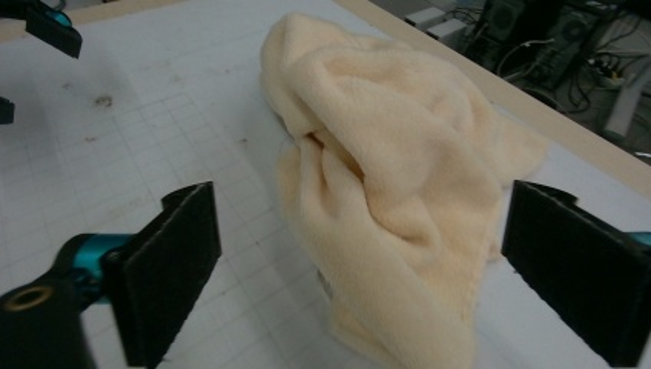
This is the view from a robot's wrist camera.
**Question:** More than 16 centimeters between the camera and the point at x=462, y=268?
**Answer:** Yes.

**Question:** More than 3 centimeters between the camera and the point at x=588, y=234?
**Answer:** Yes.

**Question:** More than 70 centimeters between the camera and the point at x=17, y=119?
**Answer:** No.

